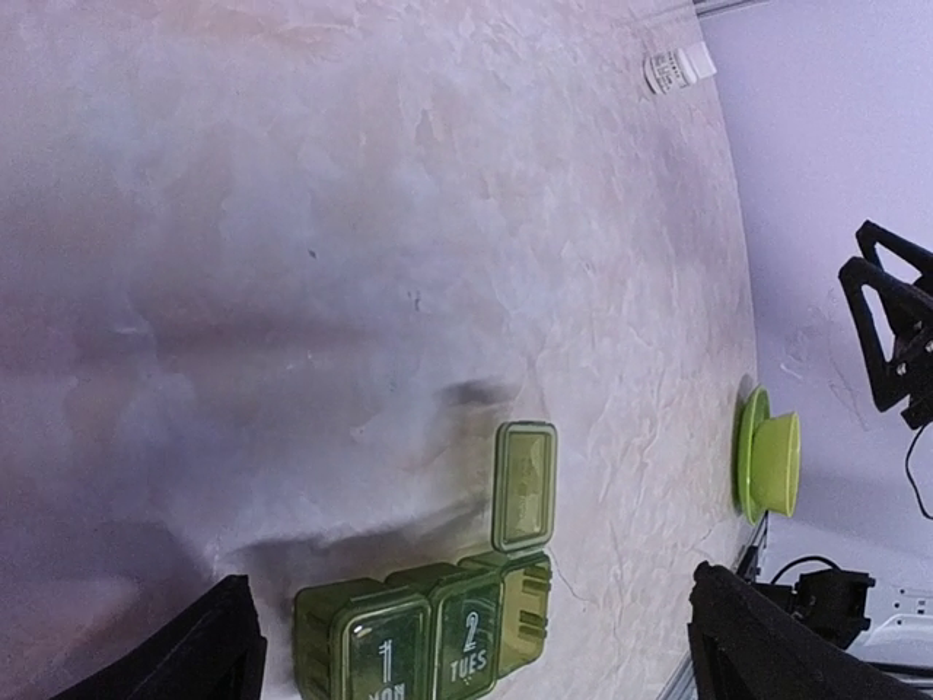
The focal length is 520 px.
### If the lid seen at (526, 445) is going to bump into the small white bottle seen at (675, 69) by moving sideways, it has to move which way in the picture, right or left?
right

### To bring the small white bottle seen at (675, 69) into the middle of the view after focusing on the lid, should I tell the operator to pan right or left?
right

